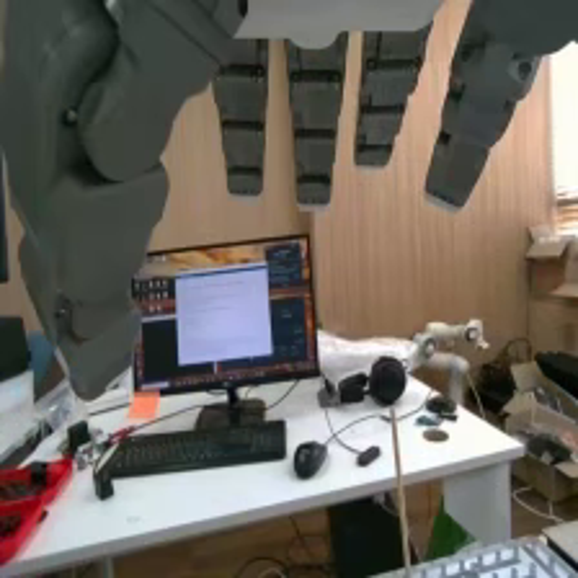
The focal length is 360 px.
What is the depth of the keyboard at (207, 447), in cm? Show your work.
Actual span: about 43.8 cm
Edge pixels: (108, 459), (285, 439)
Apparent span = sqrt((285 - 108)^2 + (459 - 439)^2) = 178 px
Distance = focal length * actual span / apparent span = 360 * 43.8 / 178 = 88.6 cm
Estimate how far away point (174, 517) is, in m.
0.670
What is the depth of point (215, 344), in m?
1.038
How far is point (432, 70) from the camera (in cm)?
286.5
